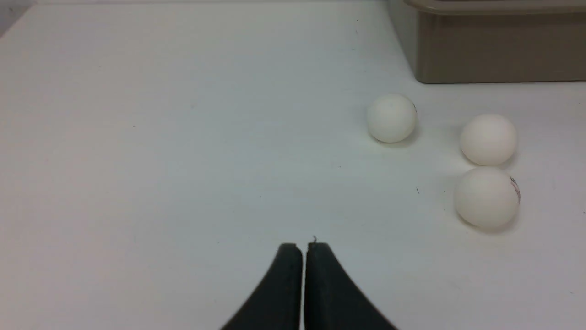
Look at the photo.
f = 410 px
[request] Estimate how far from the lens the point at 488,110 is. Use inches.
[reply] The camera is 14.7 in from the point at 488,110.
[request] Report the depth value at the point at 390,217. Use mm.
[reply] That's 288 mm.
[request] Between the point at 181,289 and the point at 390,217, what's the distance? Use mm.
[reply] I get 145 mm.
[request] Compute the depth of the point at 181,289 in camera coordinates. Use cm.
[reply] Its depth is about 24.7 cm.
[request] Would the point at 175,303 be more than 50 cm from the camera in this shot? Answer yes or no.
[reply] no
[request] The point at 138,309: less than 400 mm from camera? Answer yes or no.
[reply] yes
